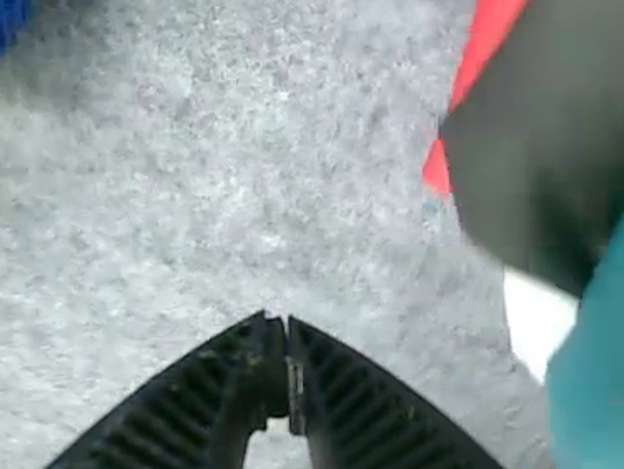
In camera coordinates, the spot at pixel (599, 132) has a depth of 0.122 m.
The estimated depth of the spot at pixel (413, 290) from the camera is 0.212 m.
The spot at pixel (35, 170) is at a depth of 0.202 m.
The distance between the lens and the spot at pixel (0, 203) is 0.209 m.
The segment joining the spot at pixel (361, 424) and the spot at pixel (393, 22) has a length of 0.101 m.
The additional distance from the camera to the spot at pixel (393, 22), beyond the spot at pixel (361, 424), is 0.067 m.
